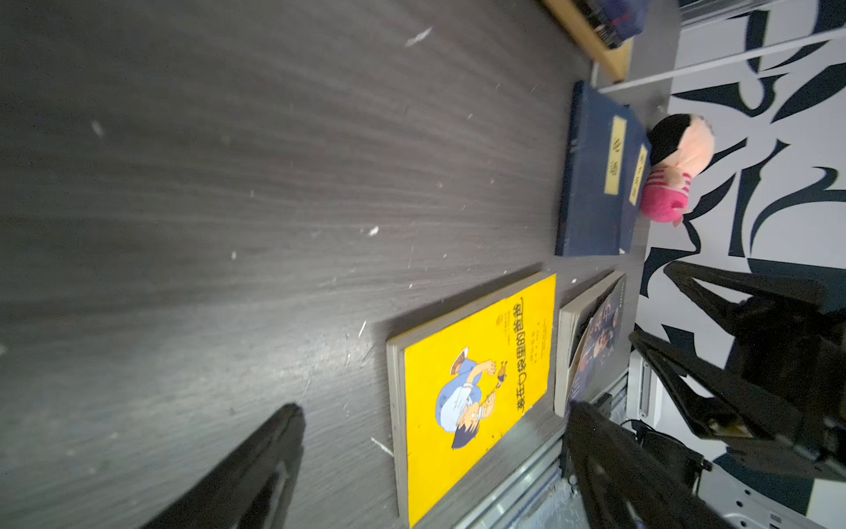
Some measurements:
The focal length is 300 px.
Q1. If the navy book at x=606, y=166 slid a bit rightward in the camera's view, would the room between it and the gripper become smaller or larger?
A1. Larger.

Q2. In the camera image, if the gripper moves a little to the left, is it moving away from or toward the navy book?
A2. Away from.

